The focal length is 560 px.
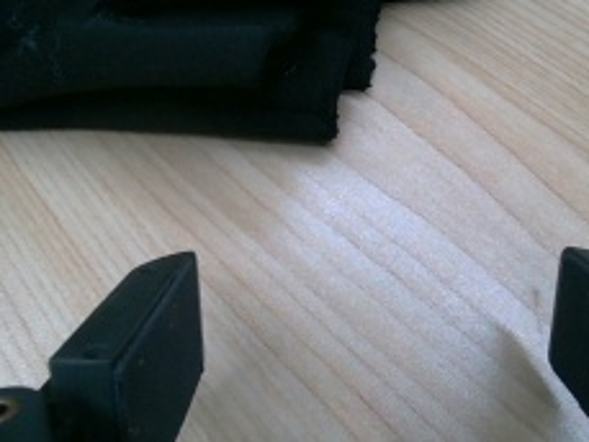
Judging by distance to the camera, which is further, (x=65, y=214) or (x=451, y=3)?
(x=451, y=3)

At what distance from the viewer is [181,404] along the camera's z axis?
8.2cm

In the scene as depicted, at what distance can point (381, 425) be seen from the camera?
0.105 meters

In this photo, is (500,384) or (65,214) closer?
(500,384)

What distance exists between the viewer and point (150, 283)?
0.081 metres

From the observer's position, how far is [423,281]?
0.119 m

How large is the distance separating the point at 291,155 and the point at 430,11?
2.46 inches

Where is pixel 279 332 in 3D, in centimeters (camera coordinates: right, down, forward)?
(-0.3, 2.3, 11.5)

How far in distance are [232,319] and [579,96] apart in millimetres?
104

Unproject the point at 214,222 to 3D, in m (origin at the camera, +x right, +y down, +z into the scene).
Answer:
(-0.018, 0.000, 0.129)

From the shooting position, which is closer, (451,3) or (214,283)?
(214,283)

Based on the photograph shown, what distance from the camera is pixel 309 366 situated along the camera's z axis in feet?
0.364

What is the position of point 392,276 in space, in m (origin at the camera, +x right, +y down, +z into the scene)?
(0.021, 0.012, 0.119)

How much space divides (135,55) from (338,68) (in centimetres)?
4.8

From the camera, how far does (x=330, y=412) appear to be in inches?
4.18

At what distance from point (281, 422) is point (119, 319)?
0.047m

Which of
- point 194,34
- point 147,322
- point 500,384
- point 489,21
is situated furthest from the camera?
point 489,21

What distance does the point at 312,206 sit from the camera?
129 mm

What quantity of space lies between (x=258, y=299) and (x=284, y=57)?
62 millimetres

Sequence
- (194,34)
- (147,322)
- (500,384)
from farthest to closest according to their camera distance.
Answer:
(194,34)
(500,384)
(147,322)

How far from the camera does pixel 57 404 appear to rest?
2.52 inches

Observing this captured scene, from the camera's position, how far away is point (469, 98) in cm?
14.2

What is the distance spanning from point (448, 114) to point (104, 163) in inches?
3.37
